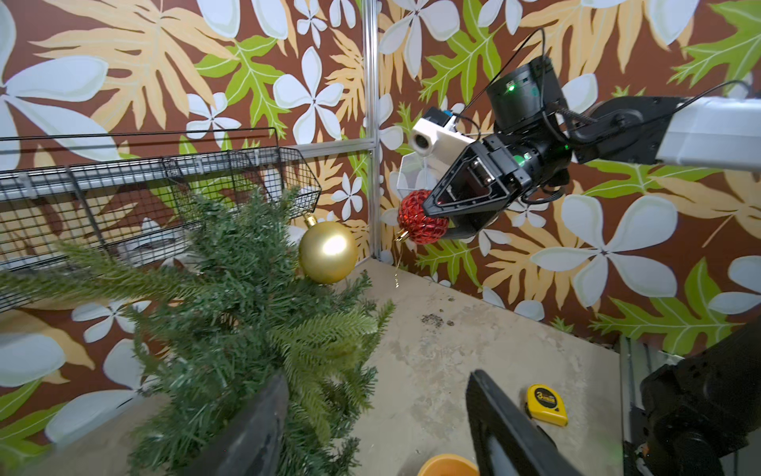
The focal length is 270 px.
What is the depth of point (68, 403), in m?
0.45
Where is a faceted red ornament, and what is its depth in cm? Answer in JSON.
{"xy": [416, 220], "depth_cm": 27.2}
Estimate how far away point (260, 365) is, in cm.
24.4
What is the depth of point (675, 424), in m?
0.32
